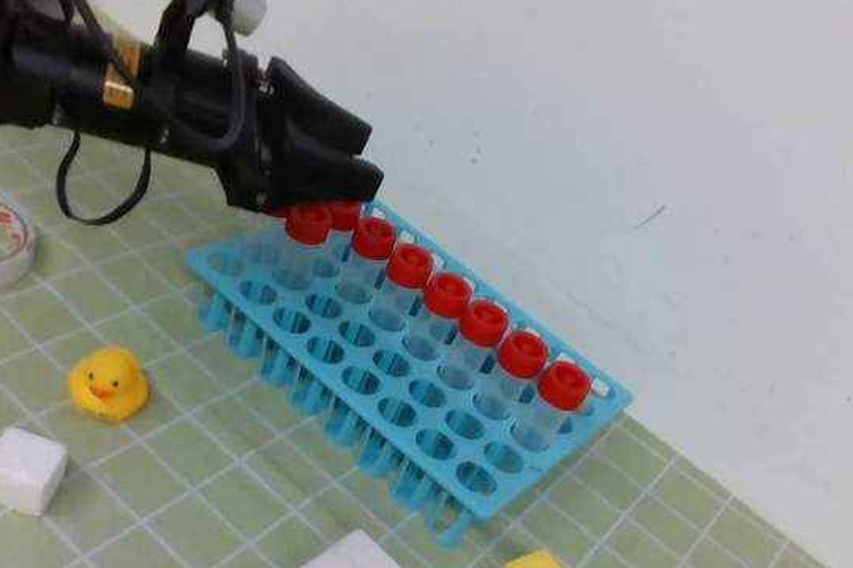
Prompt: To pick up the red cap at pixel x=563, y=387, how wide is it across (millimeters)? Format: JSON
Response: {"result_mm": 28}

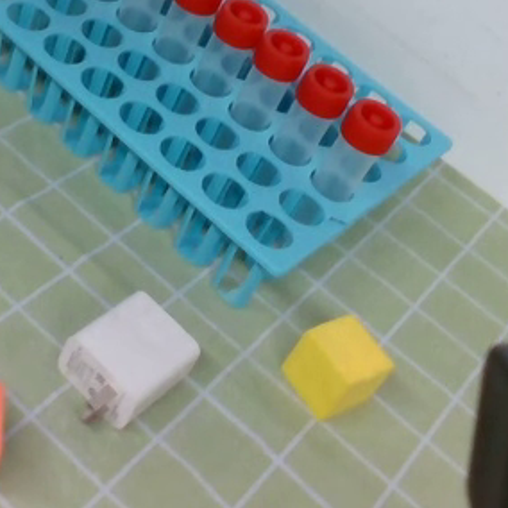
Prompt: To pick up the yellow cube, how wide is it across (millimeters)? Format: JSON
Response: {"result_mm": 48}

